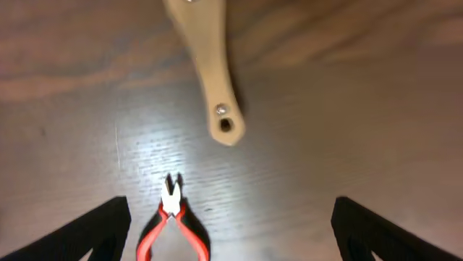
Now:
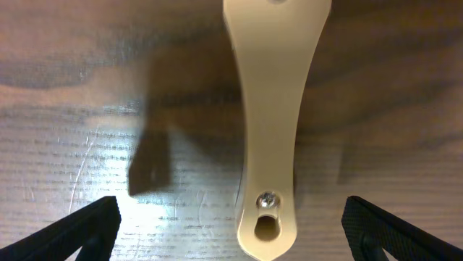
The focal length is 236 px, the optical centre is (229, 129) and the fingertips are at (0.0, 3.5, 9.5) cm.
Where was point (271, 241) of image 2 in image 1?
[230, 131]
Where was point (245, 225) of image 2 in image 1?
[213, 126]
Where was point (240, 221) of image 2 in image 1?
[210, 124]
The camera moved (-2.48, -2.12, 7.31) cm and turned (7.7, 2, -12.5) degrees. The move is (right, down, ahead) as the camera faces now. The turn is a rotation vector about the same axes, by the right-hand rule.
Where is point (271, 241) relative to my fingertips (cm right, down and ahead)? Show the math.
Same point in image 1: (230, 131)
Lens distortion: small
With the camera's turn undone = (230, 131) rotated by (-7.7, -2, 12.5) degrees = (218, 162)
Disparity in y = 162 - 241 = -79 px
Pixels from centre = 162 - 129 = 33 px
Depth = (focal length * move down - pixels from centre * move ahead) / disparity = (236 * (-2.12) - 33 * 7.31) / (-79) = (-500.32 - 241.23) / (-79) = -741.55 / (-79) = 9.4 cm
Right of the camera = (x - centre x) * depth / focal length = (271 - 229) * 9.4 / 236 = 1.7 cm
Down from the camera = (y - centre y) * depth / focal length = (241 - 129) * 9.4 / 236 = 4.5 cm
From the fingertips = (right, down, depth) - fingertips = (1.7, 4.5, 9.4) - (0.0, 3.5, 9.5) = (1.7, 1.0, -0.1) cm
Would the fingertips close on that exact spot? yes
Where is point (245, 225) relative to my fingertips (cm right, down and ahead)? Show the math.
Same point in image 1: (213, 126)
Lens distortion: small
With the camera's turn undone = (213, 126) rotated by (-7.7, -2, 12.5) degrees = (202, 153)
Disparity in y = 153 - 225 = -72 px
Pixels from centre = 153 - 129 = 24 px
Depth = (focal length * move down - pixels from centre * move ahead) / disparity = (236 * (-2.12) - 24 * 7.31) / (-72) = (-500.32 - 175.44) / (-72) = -675.76 / (-72) = 9.4 cm
Right of the camera = (x - centre x) * depth / focal length = (245 - 229) * 9.4 / 236 = 0.6 cm
Down from the camera = (y - centre y) * depth / focal length = (225 - 129) * 9.4 / 236 = 3.8 cm
From the fingertips = (right, down, depth) - fingertips = (0.6, 3.8, 9.4) - (0.0, 3.5, 9.5) = (0.6, 0.3, -0.1) cm
Would the fingertips close on that exact spot? yes
